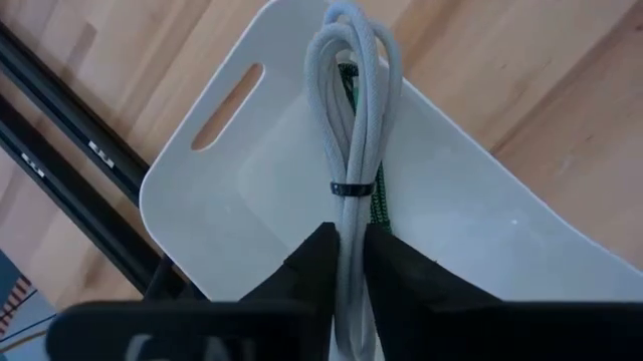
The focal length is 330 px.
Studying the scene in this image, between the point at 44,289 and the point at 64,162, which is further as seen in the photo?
the point at 44,289

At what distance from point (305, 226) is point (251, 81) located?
0.351ft

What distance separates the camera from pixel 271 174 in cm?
22.9

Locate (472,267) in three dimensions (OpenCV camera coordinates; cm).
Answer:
(9.5, 5.4, 20.7)

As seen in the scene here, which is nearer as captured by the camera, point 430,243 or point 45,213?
point 430,243

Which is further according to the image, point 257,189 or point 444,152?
point 257,189

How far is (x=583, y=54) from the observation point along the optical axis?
178 millimetres

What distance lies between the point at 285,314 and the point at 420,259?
0.051 metres

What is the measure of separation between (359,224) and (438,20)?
0.158 meters

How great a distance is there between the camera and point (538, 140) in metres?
0.189

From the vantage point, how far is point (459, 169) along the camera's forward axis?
200mm

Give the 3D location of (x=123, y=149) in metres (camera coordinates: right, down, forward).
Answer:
(-0.156, -0.026, 0.251)

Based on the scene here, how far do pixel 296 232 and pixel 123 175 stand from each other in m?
0.139

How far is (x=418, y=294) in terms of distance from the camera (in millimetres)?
62

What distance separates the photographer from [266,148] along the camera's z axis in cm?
22.7

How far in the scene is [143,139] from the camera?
25.4 cm

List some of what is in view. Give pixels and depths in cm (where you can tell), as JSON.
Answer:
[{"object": "white tray", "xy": [251, 171], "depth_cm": 23.1}, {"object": "green cable", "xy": [379, 204]}]

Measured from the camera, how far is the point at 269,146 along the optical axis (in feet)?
0.743
